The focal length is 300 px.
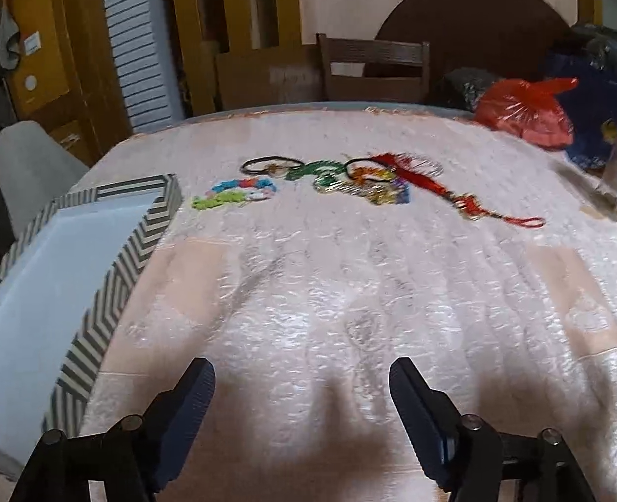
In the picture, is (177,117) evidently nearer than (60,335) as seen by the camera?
No

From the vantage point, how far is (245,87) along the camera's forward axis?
3.047ft

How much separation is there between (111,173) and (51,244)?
0.617 feet

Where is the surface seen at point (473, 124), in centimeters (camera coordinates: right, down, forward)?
(34.8, -27.9, 53.4)

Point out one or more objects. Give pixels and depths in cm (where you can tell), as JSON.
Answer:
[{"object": "red tassel knot charm", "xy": [469, 203], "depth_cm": 30.5}, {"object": "black hair band", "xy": [271, 165]}]

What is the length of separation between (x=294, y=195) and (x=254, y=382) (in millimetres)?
207

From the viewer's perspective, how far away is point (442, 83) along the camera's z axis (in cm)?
76.9

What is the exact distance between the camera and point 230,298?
0.217 metres

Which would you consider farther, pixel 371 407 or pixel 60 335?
pixel 60 335

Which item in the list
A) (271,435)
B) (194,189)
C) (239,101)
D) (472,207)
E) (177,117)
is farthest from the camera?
(177,117)

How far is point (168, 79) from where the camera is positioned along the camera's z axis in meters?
0.938

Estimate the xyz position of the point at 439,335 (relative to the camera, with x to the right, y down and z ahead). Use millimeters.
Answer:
(90, 55, 185)

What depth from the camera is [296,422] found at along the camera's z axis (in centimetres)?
14.7

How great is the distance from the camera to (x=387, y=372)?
167 millimetres

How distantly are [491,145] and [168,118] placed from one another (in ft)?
3.547

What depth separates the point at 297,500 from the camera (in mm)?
113

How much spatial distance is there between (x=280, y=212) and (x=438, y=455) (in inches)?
10.29

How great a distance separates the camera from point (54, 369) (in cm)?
16.4
